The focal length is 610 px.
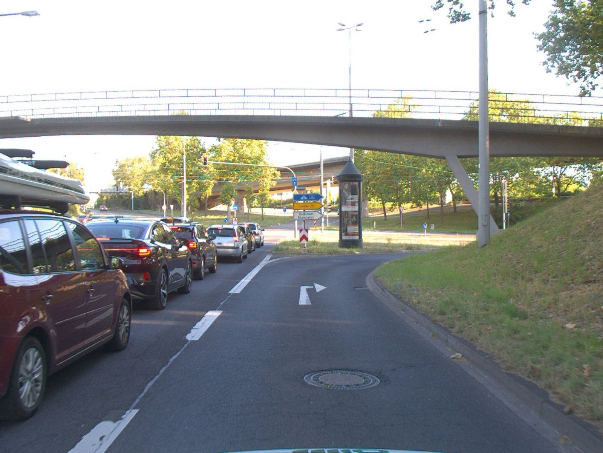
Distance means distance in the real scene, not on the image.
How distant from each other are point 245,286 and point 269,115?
15684 millimetres

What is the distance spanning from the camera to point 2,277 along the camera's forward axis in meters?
4.50

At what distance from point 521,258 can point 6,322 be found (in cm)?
1229

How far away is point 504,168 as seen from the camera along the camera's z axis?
76372mm

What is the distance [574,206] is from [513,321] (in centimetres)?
1087

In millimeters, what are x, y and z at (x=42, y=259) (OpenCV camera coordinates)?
(-2190, 268, 5167)

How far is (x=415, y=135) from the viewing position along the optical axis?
93.3 ft

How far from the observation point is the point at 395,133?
28.7m

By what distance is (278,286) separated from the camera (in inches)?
583

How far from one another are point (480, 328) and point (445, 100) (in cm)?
2092

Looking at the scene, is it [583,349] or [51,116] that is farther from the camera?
[51,116]

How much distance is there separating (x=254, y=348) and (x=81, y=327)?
2.11 meters

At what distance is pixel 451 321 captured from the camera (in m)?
8.39

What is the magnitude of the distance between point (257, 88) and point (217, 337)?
22.5 m

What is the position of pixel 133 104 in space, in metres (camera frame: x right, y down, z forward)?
(-9.61, -6.66, 35.02)

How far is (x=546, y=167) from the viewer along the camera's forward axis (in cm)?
7936

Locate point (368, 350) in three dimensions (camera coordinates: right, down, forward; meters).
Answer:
(0.80, 1.41, 7.27)

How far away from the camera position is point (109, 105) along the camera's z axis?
116ft

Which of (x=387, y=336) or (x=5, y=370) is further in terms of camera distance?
(x=387, y=336)

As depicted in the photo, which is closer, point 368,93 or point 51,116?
point 368,93

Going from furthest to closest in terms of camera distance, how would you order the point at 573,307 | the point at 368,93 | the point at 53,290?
the point at 368,93 → the point at 573,307 → the point at 53,290

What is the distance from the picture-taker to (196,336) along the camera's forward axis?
7.96m

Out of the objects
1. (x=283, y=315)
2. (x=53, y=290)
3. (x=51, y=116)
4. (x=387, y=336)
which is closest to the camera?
(x=53, y=290)
